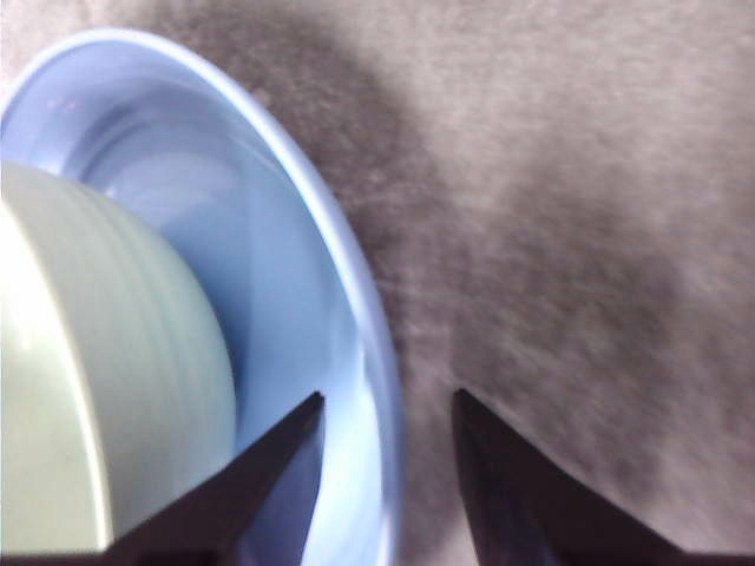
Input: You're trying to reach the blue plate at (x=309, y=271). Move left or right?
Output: left
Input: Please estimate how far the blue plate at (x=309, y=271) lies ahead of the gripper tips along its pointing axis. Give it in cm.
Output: around 1.9 cm
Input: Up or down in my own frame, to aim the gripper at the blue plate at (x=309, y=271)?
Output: up
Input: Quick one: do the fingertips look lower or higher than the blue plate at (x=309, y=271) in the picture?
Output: lower
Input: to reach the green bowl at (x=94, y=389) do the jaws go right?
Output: no
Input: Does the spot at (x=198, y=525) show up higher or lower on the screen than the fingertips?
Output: lower
